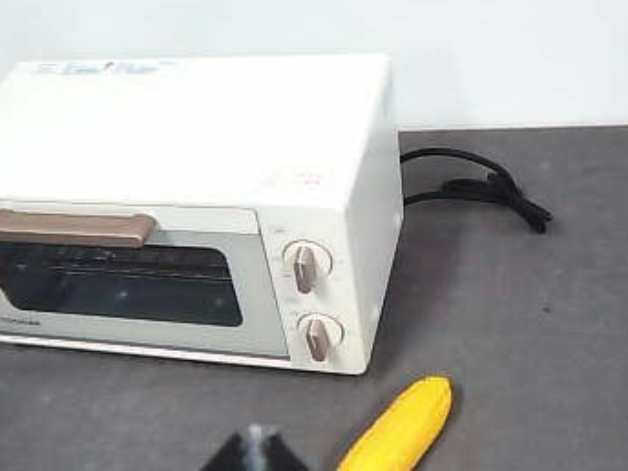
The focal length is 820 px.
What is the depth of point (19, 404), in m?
0.743
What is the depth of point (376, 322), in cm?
69.8
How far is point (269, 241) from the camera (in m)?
0.588
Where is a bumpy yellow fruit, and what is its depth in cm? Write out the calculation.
Location: (382, 459)
Edge pixels: (372, 425), (419, 457)
Apparent size = sqrt((419 - 372)^2 + (457 - 425)^2) = 57 px
True size: about 4.1 cm
Distance = focal length * true size / apparent size = 820 * 4.1 / 57 = 59.0 cm
